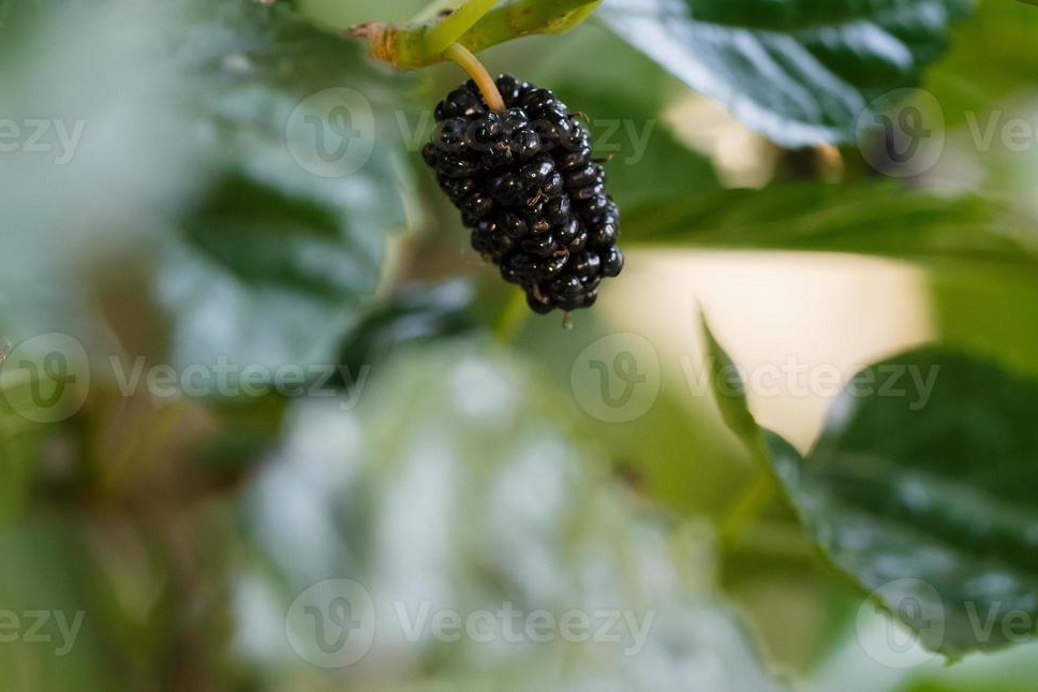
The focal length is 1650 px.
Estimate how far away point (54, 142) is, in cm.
12.6
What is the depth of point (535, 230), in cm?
14.9
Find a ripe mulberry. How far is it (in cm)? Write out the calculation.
Location: (529, 192)
Endpoints: (463, 86), (595, 299)
Span in the image = √((595 − 463)² + (299 − 86)²) = 251 px
Real span ≈ 2.3 cm
Depth = focal length × real span / span in the image = 1650 × 2.3 / 251 = 15.1 cm
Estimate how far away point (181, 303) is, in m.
0.136
